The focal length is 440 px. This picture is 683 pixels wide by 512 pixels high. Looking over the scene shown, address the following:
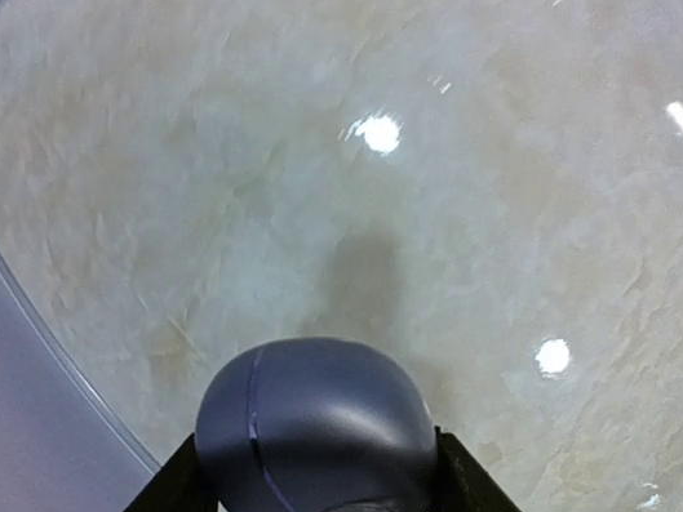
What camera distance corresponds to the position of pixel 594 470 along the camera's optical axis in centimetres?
24.0

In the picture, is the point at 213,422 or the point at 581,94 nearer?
the point at 213,422

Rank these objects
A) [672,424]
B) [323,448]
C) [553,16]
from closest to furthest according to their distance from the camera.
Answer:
1. [323,448]
2. [553,16]
3. [672,424]

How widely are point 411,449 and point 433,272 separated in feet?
0.542

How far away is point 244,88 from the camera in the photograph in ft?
0.740

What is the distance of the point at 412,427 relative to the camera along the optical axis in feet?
0.241

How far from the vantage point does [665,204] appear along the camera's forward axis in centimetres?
21.5

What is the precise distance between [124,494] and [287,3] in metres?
0.343

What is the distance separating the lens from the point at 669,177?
213mm

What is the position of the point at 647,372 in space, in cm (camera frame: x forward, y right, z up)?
(22.9, 19.5, -7.6)

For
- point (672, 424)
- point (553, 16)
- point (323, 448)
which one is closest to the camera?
point (323, 448)

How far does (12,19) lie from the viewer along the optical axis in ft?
0.752

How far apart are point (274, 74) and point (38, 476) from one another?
294 millimetres

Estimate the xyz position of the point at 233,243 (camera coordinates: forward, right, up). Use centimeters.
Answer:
(23.7, -6.0, 0.7)

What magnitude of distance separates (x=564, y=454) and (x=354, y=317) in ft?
0.546

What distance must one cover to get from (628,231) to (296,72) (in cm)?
21.0

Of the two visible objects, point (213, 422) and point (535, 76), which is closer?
point (213, 422)

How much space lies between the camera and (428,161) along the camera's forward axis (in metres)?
0.224

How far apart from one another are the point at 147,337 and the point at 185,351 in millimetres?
26

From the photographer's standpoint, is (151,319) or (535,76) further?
(151,319)

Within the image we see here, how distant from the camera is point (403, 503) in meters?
0.073

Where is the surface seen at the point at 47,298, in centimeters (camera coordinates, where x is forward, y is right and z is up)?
(25.2, -19.9, -3.2)

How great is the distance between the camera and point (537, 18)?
0.208 m
